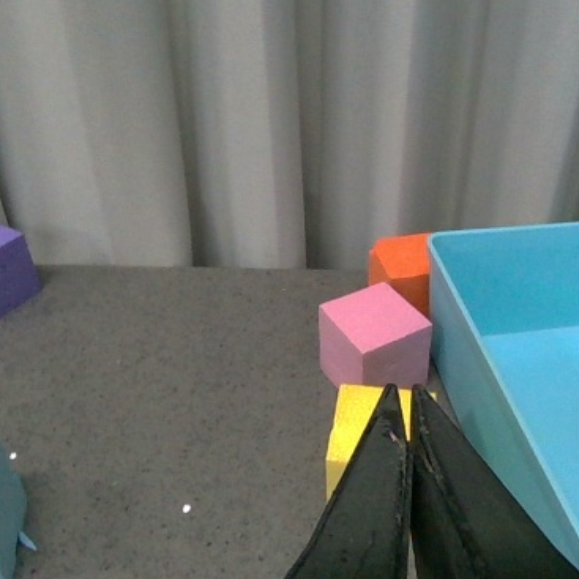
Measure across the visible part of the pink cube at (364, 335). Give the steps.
Actual span ≈ 7.9 cm
Endpoints: (321, 335), (431, 335)
Apparent span = 431 - 321 = 110 px
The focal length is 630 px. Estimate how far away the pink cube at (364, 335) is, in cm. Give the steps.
Depth = focal length · actual span / apparent span = 630 · 7.9 / 110 = 45.2 cm
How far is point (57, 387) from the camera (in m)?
0.47
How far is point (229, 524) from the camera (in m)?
0.37
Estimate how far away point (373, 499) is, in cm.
7.3
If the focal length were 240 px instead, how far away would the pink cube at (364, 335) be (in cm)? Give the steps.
Depth = focal length · actual span / apparent span = 240 · 7.9 / 110 = 17.2 cm
